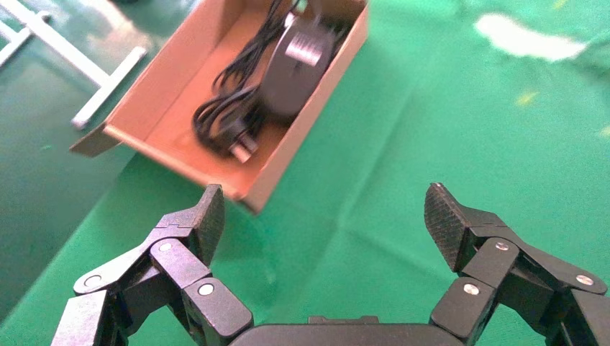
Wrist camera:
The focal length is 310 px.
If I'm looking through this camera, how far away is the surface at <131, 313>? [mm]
99 mm.

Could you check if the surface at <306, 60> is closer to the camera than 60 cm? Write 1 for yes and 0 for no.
1

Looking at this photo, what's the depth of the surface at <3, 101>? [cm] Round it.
161 cm.

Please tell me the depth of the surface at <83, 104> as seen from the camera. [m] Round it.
1.48 m.

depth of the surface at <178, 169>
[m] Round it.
0.27 m.

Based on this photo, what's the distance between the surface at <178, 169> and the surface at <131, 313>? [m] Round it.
0.19 m.

